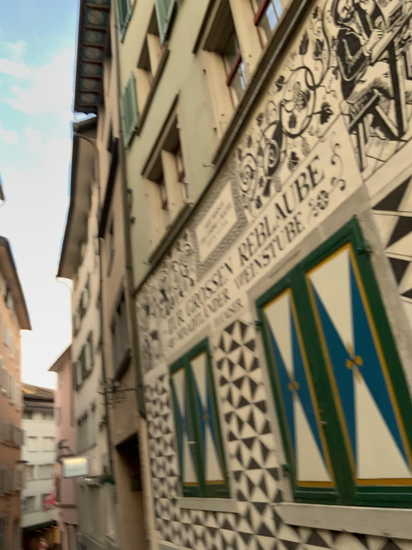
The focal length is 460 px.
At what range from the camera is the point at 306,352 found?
10.6 feet

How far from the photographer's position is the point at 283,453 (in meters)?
3.56

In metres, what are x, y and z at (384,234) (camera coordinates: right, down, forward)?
(0.98, -0.22, 2.55)

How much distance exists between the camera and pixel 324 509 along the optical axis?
3.05 metres

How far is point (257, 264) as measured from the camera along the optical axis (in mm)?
3973

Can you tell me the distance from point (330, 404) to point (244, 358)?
4.30 feet

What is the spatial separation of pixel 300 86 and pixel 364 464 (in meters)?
2.52

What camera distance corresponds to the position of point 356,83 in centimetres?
272

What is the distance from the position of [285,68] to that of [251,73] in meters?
0.66

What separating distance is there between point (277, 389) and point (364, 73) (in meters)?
2.31

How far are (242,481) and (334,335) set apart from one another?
2.02 meters

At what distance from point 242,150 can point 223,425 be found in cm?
264

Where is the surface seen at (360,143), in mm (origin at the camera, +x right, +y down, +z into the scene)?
(896, -755, 2705)

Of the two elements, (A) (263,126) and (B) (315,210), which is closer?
(B) (315,210)

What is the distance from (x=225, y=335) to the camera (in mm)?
4582

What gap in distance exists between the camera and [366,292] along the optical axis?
2.68 m

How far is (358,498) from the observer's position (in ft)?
9.02

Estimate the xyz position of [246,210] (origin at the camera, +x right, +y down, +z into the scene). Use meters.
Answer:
(0.36, -0.57, 4.19)

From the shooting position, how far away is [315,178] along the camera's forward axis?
3.16 metres
